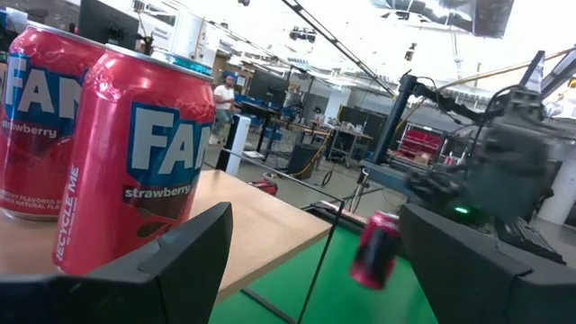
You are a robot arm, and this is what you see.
1. distance gripper fingertips→the can at (145,124) in metres?
about 0.085 m
2. Quick one: gripper-relative move to the red canned beverage at (52,57), all three components in metres?
left by 0.148 m, then up by 0.057 m, then forward by 0.081 m
